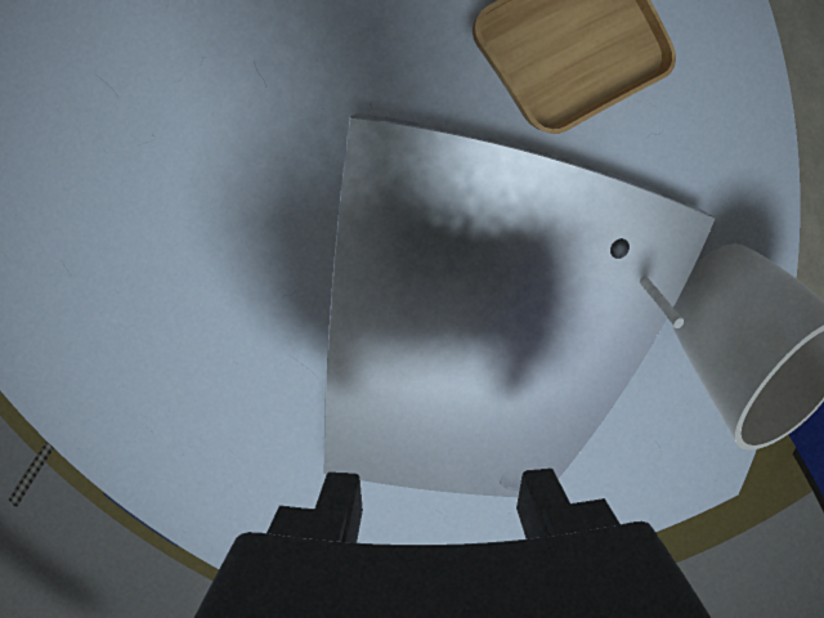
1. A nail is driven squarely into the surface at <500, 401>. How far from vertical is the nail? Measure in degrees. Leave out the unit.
0
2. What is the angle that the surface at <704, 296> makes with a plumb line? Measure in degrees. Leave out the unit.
5
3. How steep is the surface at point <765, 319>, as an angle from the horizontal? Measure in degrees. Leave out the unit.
89
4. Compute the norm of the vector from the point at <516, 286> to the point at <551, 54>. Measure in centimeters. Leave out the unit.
9.3
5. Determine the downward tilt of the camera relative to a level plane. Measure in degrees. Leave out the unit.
57
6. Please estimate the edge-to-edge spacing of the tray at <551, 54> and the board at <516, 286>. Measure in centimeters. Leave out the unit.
0.8
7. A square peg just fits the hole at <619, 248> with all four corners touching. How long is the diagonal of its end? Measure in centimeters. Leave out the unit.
0.9
